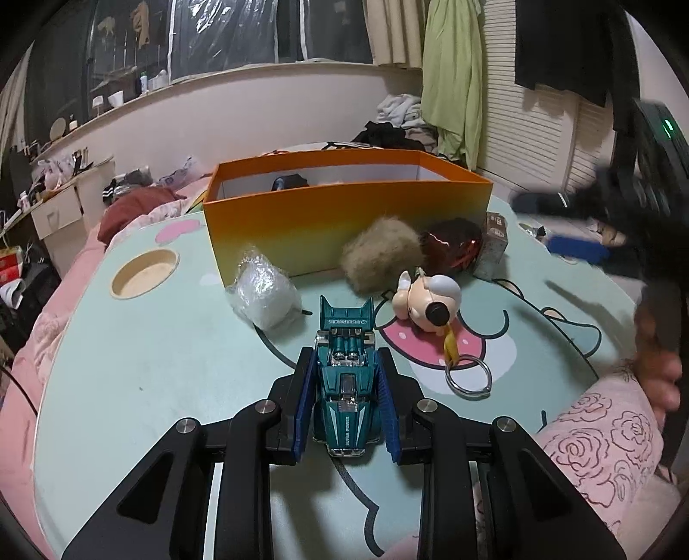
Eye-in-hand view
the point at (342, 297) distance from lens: 18 cm.
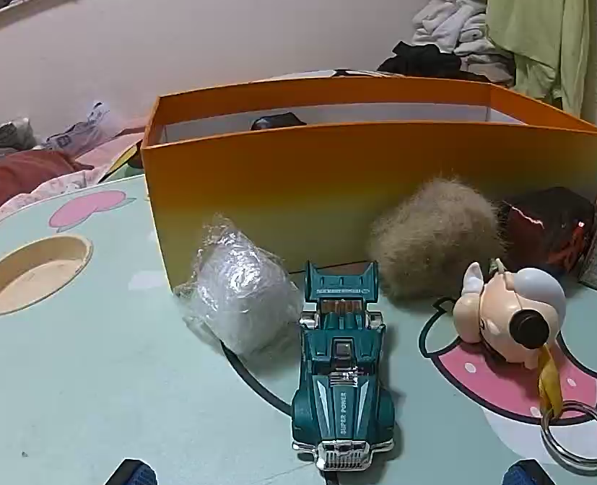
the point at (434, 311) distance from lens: 17 cm.
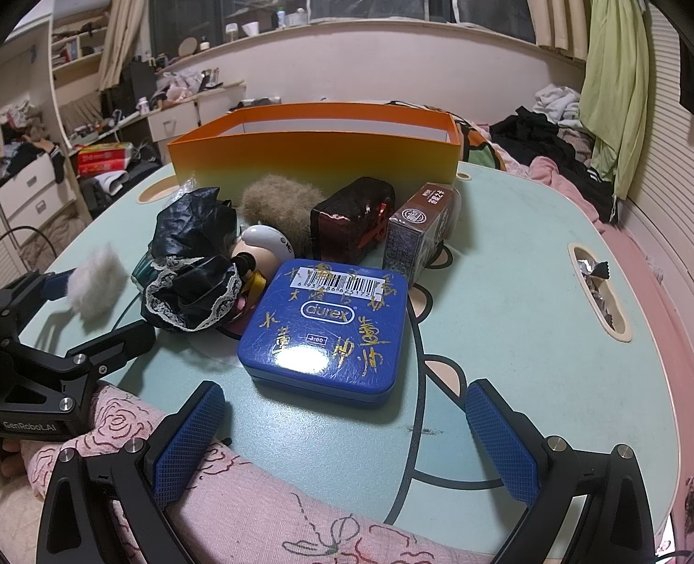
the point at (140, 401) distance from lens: 9 cm.
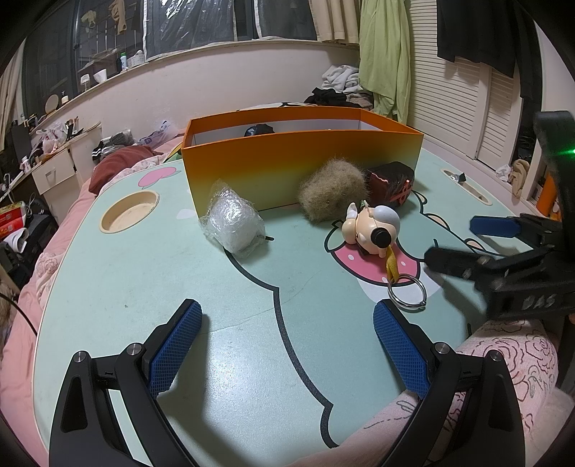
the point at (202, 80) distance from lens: 103 cm.
